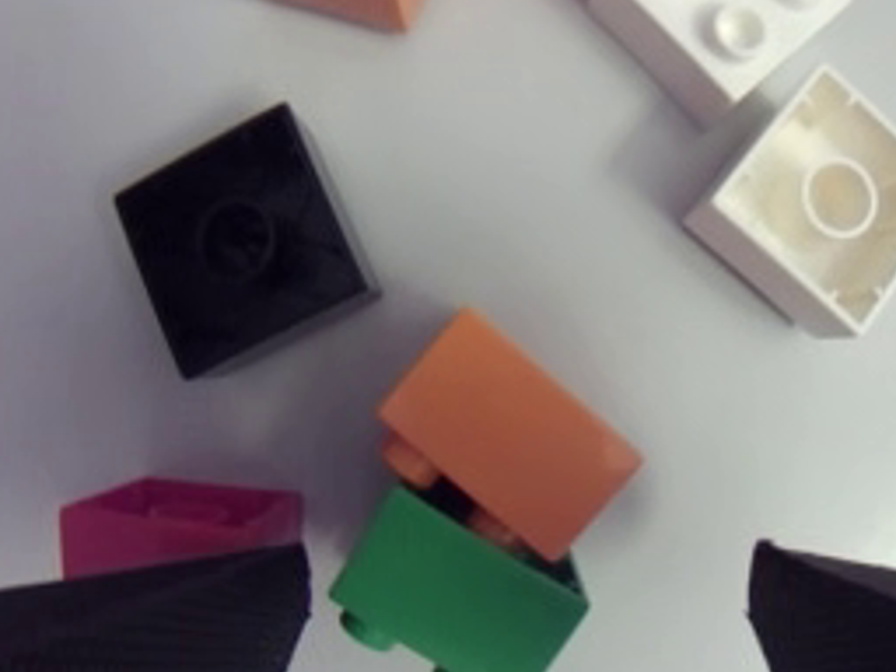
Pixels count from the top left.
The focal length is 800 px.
Suppose the wrist-camera picture is spun 180 degrees. Of the green brick seen at 460,600 or the orange brick seen at 512,435, which ends up closer to the image's bottom?
the orange brick
Turn the image a quarter turn counterclockwise. Which of the orange brick seen at 512,435 or the green brick seen at 460,600 would then be further left?
the orange brick
